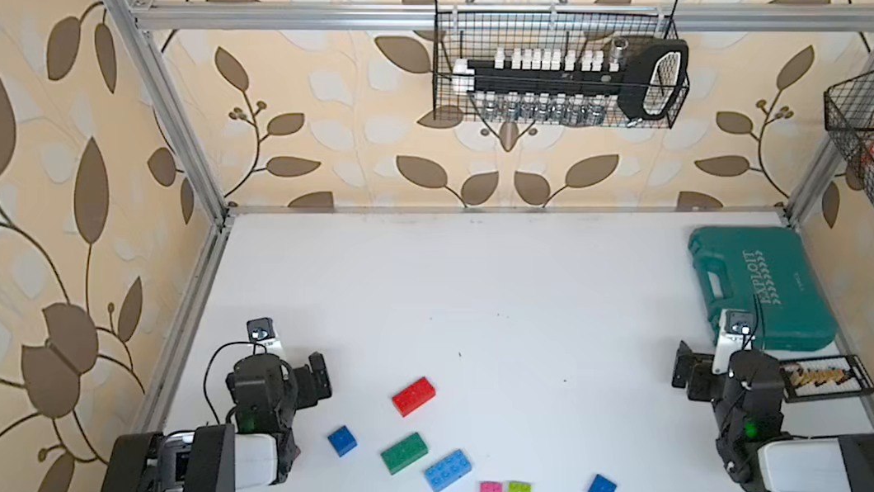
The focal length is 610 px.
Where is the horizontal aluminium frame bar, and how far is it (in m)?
(133, 18), 0.934 m
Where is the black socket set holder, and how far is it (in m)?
(641, 78), 0.849 m
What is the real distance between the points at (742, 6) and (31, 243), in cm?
104.9
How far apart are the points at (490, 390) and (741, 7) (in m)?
0.707
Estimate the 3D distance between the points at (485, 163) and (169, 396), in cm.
68.8
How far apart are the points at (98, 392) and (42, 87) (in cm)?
42.8
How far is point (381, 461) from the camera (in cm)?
89.9
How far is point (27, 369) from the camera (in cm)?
74.8
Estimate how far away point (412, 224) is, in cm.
121.2
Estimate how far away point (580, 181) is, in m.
1.203
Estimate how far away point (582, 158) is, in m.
1.163
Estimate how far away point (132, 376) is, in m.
0.989
